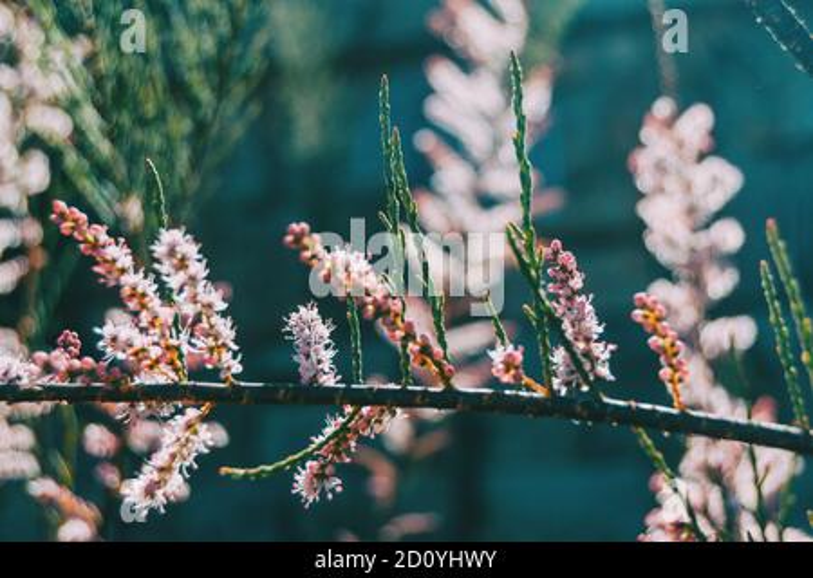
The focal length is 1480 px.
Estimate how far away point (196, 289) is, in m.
0.311
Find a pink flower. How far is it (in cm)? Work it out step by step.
Location: (575, 322)
Opposite edges: (559, 241), (584, 385)
Size in the image = sqrt((584 - 559)^2 + (385 - 241)^2) = 146 px
Physical size: about 3.2 cm
Distance from the camera = focal length * physical size / size in the image = 1480 * 3.2 / 146 = 32.4 cm
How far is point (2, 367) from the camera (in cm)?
29.8
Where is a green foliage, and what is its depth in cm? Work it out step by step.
Location: (783, 344)
Opposite edges: (763, 261), (806, 428)
Size in the image = sqrt((806 - 763)^2 + (428 - 261)^2) = 172 px
Physical size: about 3.6 cm
Distance from the camera = focal length * physical size / size in the image = 1480 * 3.6 / 172 = 31.0 cm
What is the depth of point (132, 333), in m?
0.311
